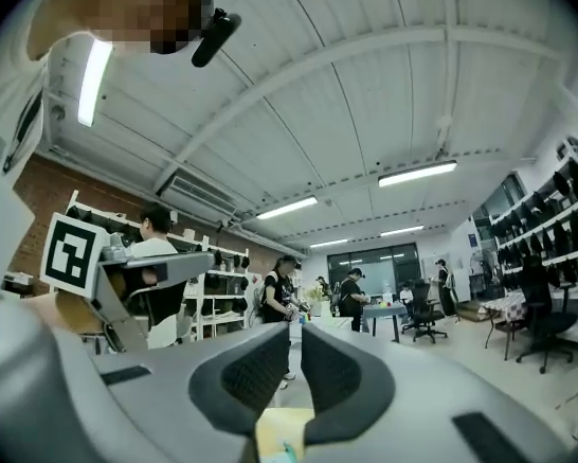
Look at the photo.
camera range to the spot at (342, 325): 129 centimeters
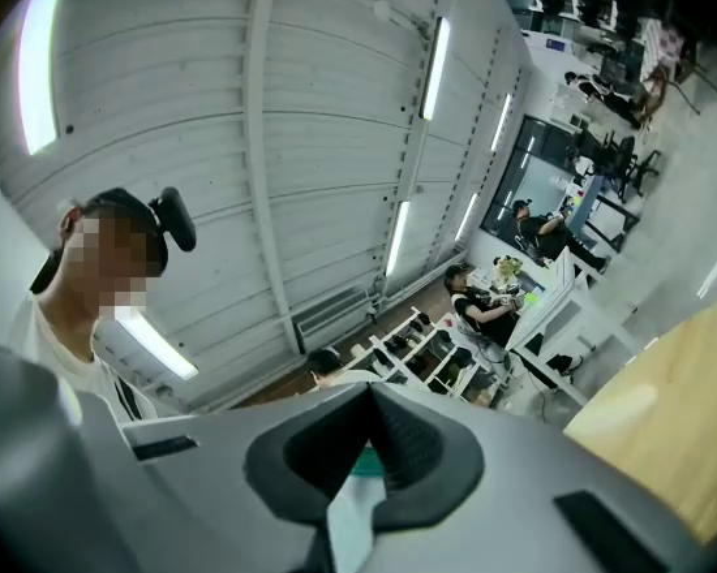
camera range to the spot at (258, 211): 150 centimeters
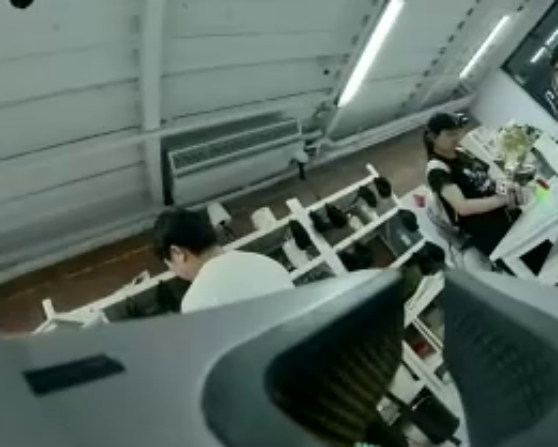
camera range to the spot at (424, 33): 313 centimeters
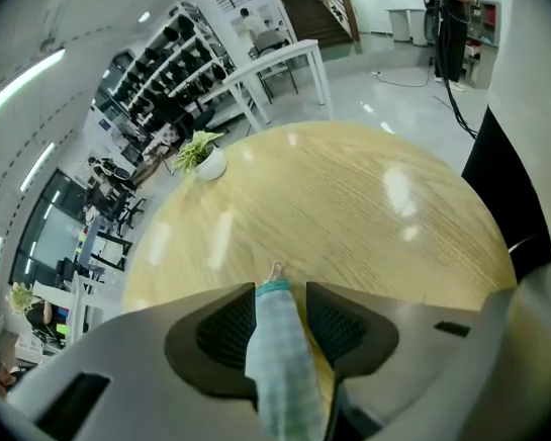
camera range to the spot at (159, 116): 162 centimeters
